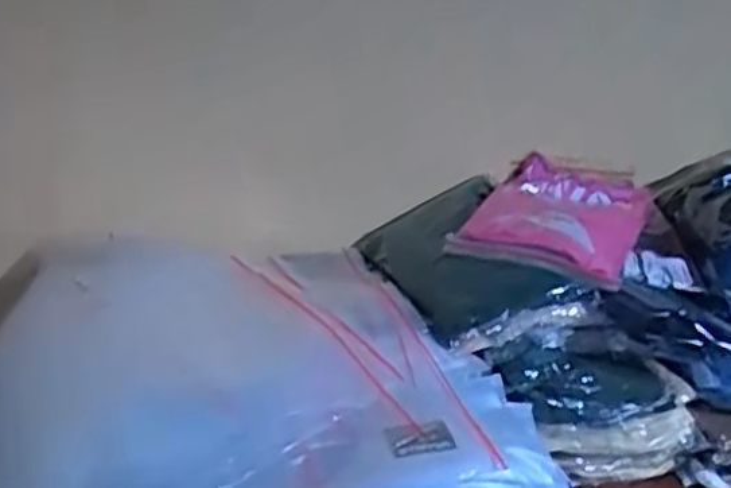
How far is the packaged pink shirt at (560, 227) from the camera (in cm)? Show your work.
Endpoints: (446, 236), (621, 276)
Real size ≈ 22.4 cm
Size in pixels = √((621 - 446)² + (276 - 236)²) = 180 px
Focal length ≈ 810 px
Distance = focal length · real size / size in pixels = 810 · 22.4 / 180 = 100.8 cm
